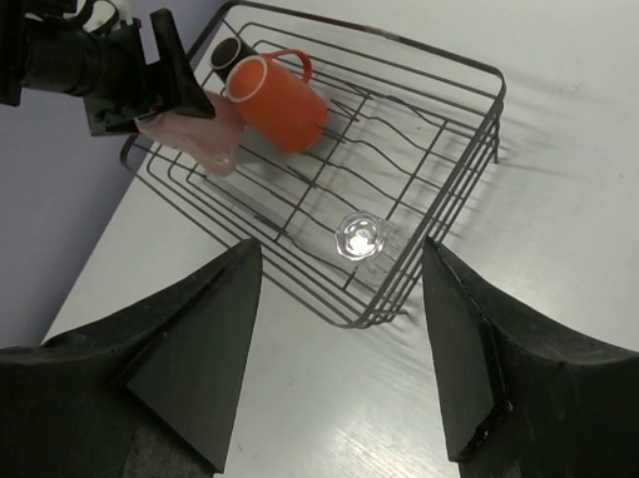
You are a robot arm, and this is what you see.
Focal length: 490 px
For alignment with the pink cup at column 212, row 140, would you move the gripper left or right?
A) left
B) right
A) left
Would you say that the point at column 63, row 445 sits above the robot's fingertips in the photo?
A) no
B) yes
A) no
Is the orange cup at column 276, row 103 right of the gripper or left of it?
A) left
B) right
A) left
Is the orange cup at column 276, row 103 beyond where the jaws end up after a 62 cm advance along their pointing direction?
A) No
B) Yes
A) No
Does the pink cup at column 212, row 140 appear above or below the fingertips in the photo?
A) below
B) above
B) above
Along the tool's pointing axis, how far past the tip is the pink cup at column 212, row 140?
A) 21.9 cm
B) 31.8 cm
B) 31.8 cm
